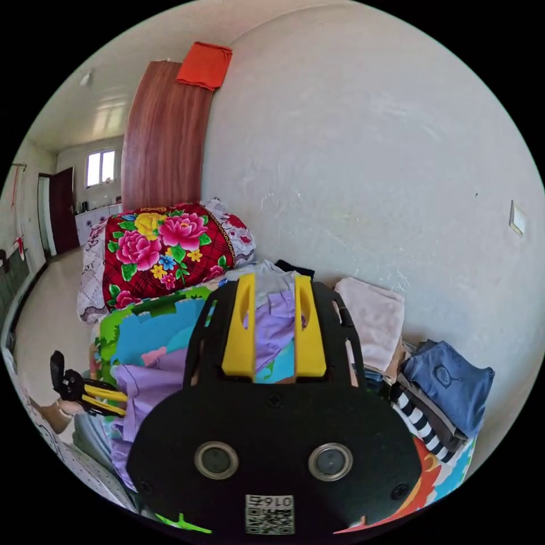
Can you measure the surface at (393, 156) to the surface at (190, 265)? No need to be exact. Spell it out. One hundred eleven centimetres
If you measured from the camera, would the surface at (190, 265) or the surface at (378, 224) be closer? The surface at (378, 224)
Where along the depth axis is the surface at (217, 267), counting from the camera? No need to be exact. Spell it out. Ninety centimetres
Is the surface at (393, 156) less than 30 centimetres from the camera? No
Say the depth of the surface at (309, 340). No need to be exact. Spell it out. Seven centimetres
